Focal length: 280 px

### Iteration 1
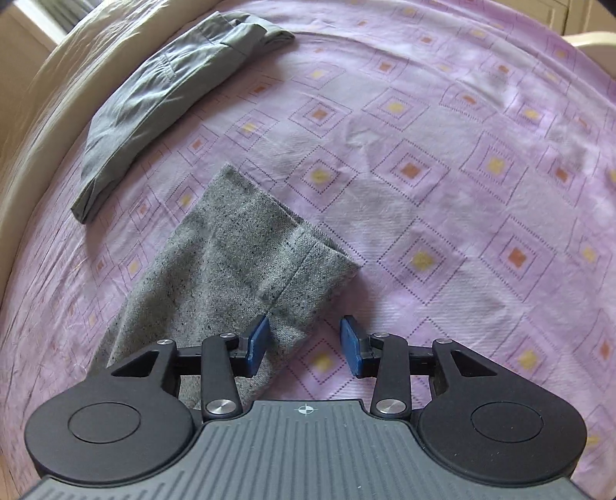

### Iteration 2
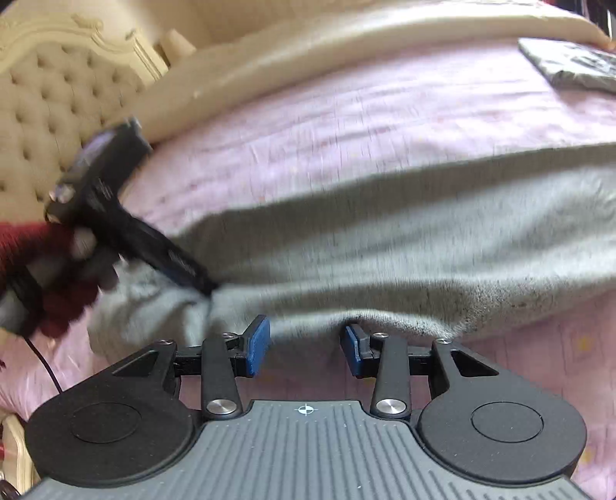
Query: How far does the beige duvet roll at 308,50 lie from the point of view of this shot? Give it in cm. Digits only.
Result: 57.4
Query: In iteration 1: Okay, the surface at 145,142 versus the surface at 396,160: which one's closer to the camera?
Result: surface at 396,160
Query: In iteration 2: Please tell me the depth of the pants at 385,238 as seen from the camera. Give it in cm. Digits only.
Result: 23.4
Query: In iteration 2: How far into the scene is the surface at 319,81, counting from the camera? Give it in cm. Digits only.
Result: 56.0
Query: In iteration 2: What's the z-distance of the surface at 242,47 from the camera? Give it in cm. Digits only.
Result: 94.2
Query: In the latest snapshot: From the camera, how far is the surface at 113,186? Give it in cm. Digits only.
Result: 15.5
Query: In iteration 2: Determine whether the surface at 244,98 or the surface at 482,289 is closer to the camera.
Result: surface at 482,289
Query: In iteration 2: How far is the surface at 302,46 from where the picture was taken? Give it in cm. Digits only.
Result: 61.5
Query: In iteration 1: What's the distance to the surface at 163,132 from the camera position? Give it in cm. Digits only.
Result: 27.3
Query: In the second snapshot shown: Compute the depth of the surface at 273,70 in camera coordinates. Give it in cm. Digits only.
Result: 60.4
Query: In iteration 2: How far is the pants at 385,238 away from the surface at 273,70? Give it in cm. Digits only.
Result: 60.2
